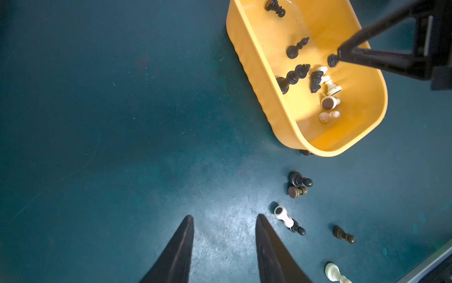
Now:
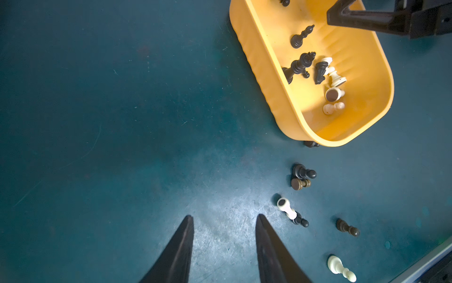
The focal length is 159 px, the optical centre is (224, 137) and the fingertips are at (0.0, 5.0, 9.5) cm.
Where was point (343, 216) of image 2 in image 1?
[340, 224]
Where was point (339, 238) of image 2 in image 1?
[336, 245]
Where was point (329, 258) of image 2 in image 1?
[327, 265]
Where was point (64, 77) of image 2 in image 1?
[64, 89]
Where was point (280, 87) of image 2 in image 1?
[275, 98]
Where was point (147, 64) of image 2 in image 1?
[146, 76]
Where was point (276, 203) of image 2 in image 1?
[274, 211]
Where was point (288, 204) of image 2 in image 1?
[285, 212]
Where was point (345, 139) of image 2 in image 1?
[340, 148]
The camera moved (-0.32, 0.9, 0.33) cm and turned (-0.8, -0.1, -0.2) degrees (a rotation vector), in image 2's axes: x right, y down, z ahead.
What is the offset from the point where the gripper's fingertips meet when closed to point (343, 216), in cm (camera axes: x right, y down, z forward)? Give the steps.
Match in image 1: (340, 224)
Lens distortion: small
With the camera's turn undone = (340, 224) rotated by (0.8, 0.1, 0.2) degrees = (339, 222)
Parallax in y = 222 - 216 = 6 px, too small to triangulate
Depth ≈ 25.2 cm
Right of the camera ≈ 19.0 cm
Down from the camera ≈ 11.8 cm
From the fingertips = (right, down, depth) - fingertips = (19.0, 11.8, 25.2) - (0.0, 5.0, 9.5) = (19.0, 6.8, 15.7) cm
Would closing now pinch that exact spot? no
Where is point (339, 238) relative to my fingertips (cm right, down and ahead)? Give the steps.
Match in image 1: (336, 245)
Lens distortion: small
With the camera's turn undone = (336, 245) rotated by (0.8, 0.1, 0.2) degrees = (335, 242)
Parallax in x = 335 - 339 = -4 px, too small to triangulate
Depth ≈ 24.7 cm
Right of the camera ≈ 18.1 cm
Down from the camera ≈ 14.7 cm
From the fingertips = (right, down, depth) - fingertips = (18.1, 14.7, 24.7) - (0.0, 5.0, 9.5) = (18.1, 9.7, 15.2) cm
Would closing now pinch that exact spot? no
